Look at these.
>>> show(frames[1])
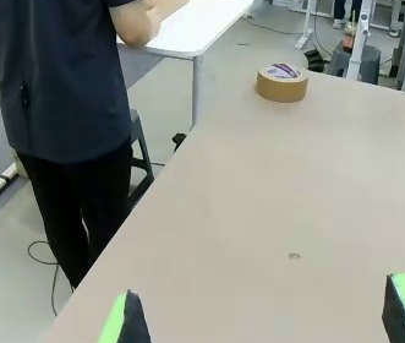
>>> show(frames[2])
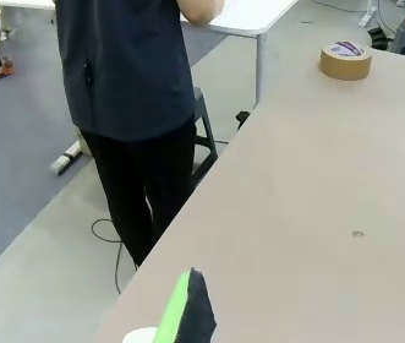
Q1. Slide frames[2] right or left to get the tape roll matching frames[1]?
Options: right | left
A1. left

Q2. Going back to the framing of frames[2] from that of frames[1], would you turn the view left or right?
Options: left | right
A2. left

